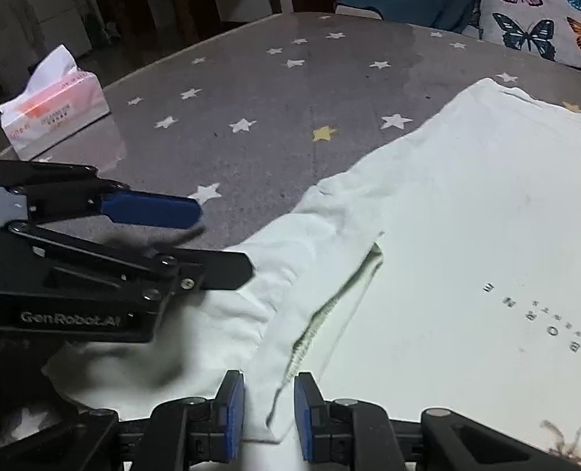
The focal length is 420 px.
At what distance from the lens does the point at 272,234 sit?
22.5 centimetres

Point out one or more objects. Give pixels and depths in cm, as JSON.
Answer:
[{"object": "tissue box", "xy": [55, 116], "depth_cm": 40.9}]

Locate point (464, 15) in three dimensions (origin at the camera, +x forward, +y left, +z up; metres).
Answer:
(1.504, -0.739, 0.950)

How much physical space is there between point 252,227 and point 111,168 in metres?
0.17

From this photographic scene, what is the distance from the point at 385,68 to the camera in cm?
42.7

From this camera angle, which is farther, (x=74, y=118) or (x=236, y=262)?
(x=74, y=118)

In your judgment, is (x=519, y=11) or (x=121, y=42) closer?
(x=519, y=11)

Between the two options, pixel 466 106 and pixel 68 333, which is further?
pixel 466 106

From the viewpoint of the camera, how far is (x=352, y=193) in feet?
0.84

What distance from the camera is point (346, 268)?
205mm

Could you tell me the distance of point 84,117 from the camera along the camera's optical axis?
434 millimetres

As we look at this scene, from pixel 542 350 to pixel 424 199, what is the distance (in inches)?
4.77

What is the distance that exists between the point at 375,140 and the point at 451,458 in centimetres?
27.7

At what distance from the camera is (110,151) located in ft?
1.24

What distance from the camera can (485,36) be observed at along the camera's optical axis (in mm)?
1239

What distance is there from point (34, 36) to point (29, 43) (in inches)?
3.67

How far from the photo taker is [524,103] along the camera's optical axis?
33.1 centimetres

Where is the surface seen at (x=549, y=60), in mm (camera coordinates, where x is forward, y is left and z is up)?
(428, -328, 230)
